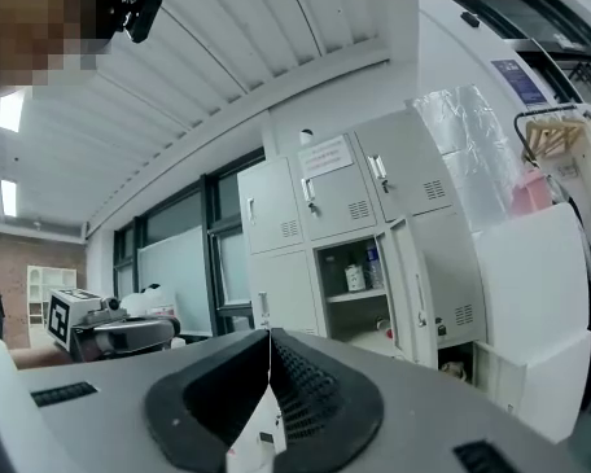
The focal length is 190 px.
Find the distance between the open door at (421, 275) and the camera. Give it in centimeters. About 42.9 cm from the camera.
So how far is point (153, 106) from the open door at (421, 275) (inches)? Approximately 85.9 in.
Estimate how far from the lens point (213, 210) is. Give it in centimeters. About 203.6 cm.
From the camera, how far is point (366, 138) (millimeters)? Estimated at 751 mm.
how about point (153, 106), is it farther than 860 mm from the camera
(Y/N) Y
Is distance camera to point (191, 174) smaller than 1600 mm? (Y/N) N
